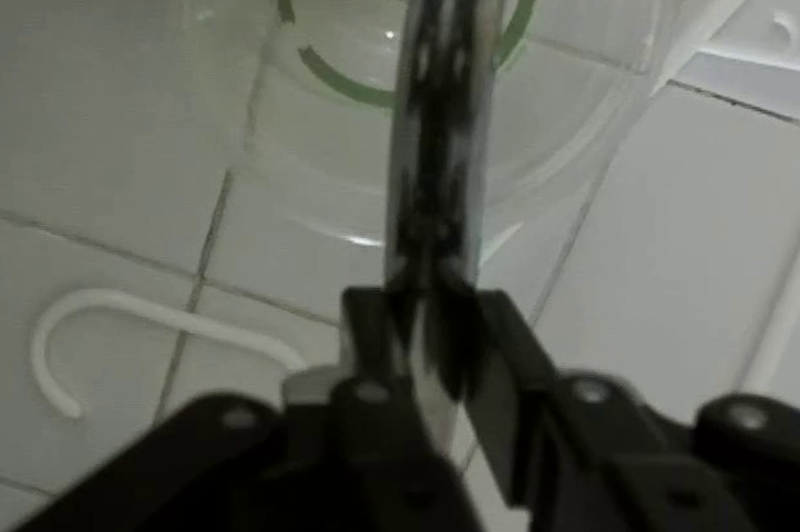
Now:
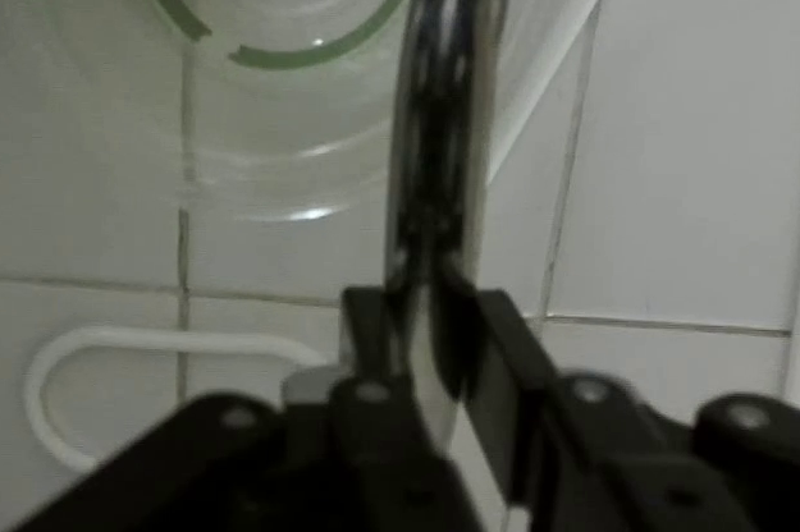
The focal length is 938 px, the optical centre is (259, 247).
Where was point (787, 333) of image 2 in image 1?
hidden
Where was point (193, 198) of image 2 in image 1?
[231, 200]
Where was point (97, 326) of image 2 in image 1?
[113, 290]
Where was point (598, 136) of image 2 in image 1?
[597, 236]
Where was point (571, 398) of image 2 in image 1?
on the gripper
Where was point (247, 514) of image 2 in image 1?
on the gripper
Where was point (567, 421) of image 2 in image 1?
on the gripper
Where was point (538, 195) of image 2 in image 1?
[532, 273]
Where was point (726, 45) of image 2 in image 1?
[725, 187]
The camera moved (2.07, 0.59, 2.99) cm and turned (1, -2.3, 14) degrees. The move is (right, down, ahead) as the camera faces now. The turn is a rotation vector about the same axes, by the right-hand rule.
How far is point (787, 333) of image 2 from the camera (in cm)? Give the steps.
In image 1: hidden, so can't triangulate
Estimated depth ≈ 29.5 cm
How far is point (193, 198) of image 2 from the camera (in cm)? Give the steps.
In image 1: (231, 200)
Lens distortion: small
Corrected for the turn = (231, 200) rotated by (-1, 2.3, -14) degrees = (260, 220)
Disparity in x = 260 - 193 = 67 px
Pixels from centre = 260 - 259 = 1 px
Depth = (focal length * move right - pixels from centre * move ahead) / disparity = (938 * 2.07 - 1 * 2.99) / 67 = (1941.66 - 2.99) / 67 = 1938.67 / 67 = 28.9 cm
